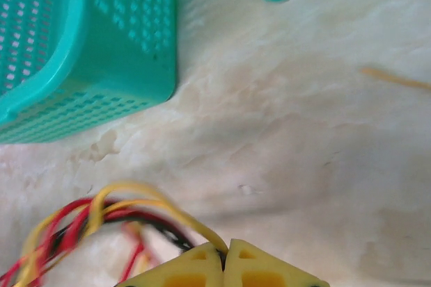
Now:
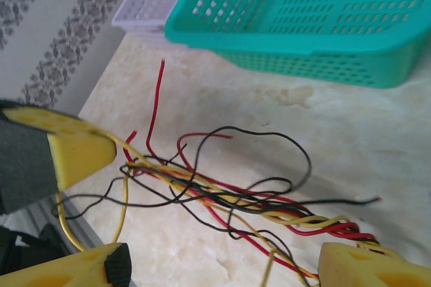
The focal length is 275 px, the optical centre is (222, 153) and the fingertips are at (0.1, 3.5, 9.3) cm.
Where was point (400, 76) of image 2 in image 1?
[169, 84]
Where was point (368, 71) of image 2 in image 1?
[122, 97]
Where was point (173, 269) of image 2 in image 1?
out of view
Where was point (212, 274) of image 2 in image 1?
out of view
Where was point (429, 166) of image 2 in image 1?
[227, 158]
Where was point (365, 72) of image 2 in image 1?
[122, 99]
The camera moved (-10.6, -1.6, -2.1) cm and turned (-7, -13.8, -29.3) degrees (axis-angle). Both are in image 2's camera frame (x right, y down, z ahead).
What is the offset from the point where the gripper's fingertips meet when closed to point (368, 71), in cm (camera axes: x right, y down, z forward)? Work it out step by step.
In image 1: (122, 97)
Lens distortion: small
With the camera's turn undone = (122, 97) rotated by (7, 13.8, 29.3) degrees = (235, 40)
Disparity in x = 235 - 368 = -133 px
Pixels from centre = 235 - 222 = 13 px
Depth = (focal length * move right - pixels from centre * move ahead) / disparity = (275 * (-10.6) - 13 * (-2.1)) / (-133) = (-2915 - (-27.3)) / (-133) = -2887.7 / (-133) = 21.7 cm
Right of the camera ~ 11.6 cm
Down from the camera ~ -6.6 cm
From the fingertips = (right, down, depth) - fingertips = (11.6, -6.6, 21.7) - (0.1, 3.5, 9.3) = (11.5, -10.1, 12.4) cm
Would closing now pinch that exact spot? no
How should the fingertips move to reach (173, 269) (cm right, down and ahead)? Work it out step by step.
In image 1: out of view, so can't triangulate
Depth by eye ~ 30.3 cm
Right of the camera ~ -5.5 cm
Down from the camera ~ 13.0 cm
From the fingertips = (right, down, depth) - fingertips = (-5.5, 13.0, 30.3) - (0.1, 3.5, 9.3) = (-5.6, 9.5, 21.0) cm
Would closing now pinch that exact spot? no
